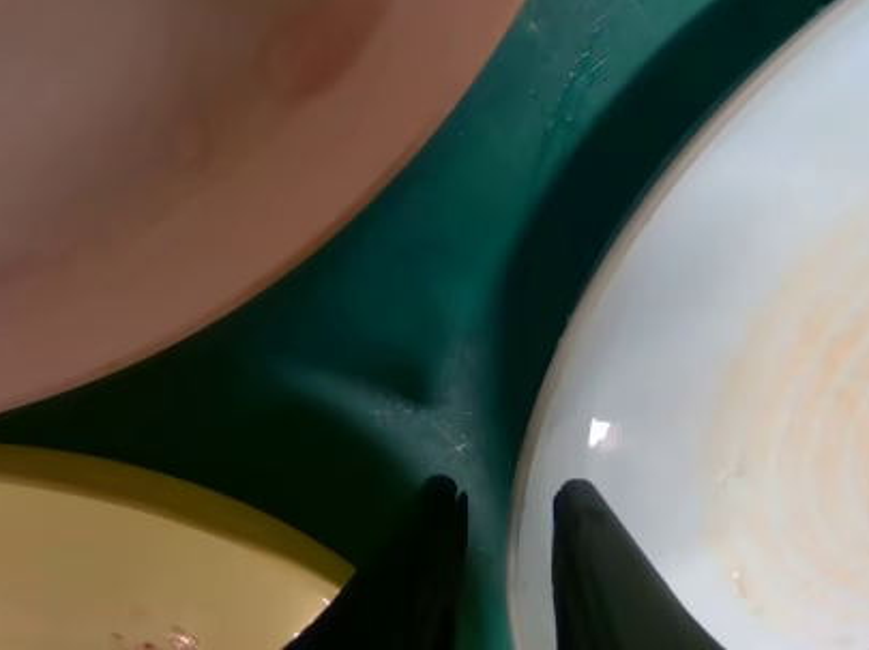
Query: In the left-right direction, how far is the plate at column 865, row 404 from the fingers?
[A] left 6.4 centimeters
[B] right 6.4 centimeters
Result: B
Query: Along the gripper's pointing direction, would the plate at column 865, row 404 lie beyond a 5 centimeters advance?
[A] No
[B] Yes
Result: A
